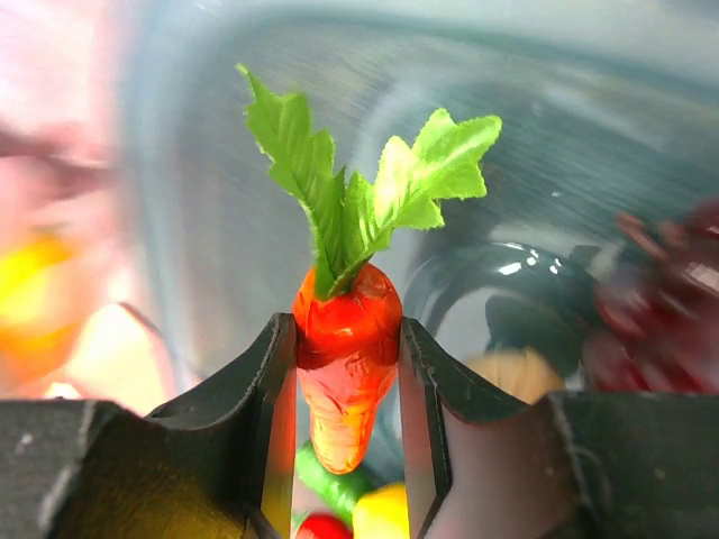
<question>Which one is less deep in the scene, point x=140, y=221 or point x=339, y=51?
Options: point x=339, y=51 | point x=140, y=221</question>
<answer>point x=339, y=51</answer>
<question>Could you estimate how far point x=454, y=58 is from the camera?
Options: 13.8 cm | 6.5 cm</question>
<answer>13.8 cm</answer>
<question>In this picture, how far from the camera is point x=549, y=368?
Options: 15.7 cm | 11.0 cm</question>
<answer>15.7 cm</answer>
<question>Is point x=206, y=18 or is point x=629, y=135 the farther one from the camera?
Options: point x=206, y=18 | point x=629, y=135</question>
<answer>point x=206, y=18</answer>
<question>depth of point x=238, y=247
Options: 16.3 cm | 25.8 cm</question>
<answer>25.8 cm</answer>
